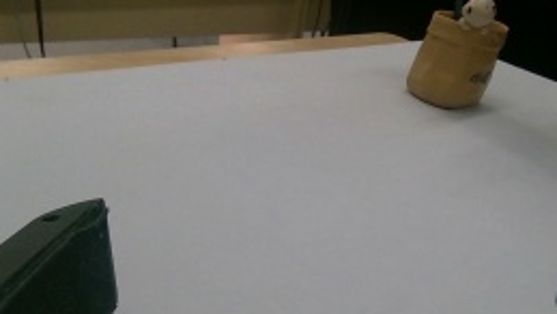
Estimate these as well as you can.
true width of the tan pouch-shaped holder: 74 mm
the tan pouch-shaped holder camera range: 434 mm
